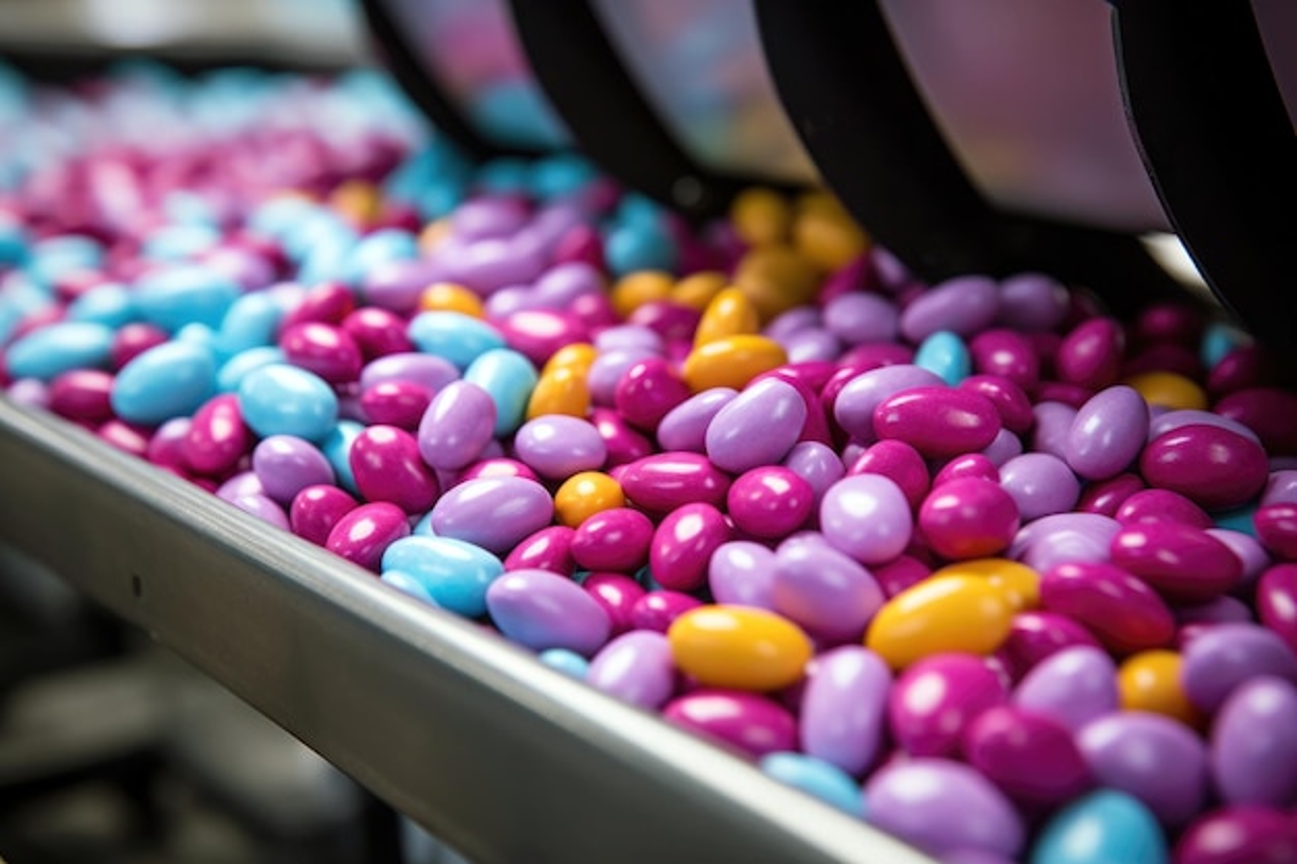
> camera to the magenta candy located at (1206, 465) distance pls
approximately 27.7 cm
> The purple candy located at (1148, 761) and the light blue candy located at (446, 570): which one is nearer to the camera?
the purple candy
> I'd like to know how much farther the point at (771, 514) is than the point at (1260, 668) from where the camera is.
approximately 4.0 cm
